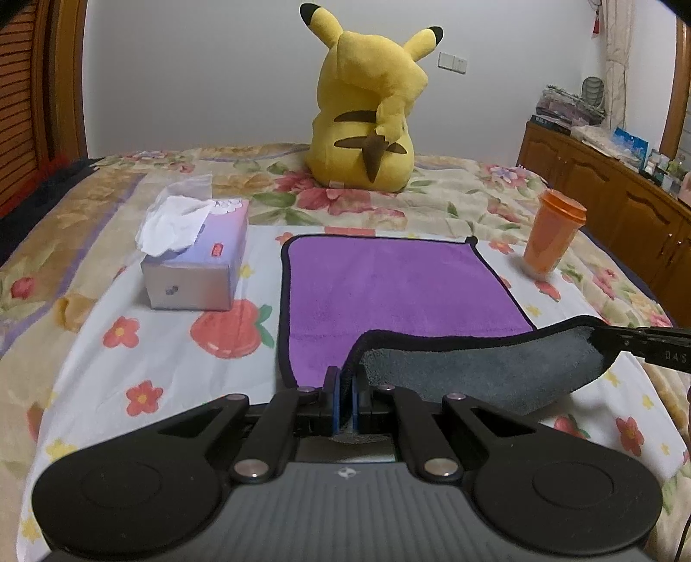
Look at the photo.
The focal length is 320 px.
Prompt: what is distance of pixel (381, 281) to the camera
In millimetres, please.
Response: about 369 millimetres

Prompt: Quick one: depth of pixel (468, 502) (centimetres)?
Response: about 4.8 centimetres

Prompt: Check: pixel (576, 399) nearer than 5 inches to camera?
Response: nope

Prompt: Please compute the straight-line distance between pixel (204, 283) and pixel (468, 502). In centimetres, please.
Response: about 27.9 centimetres

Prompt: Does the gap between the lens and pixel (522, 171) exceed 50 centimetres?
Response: yep

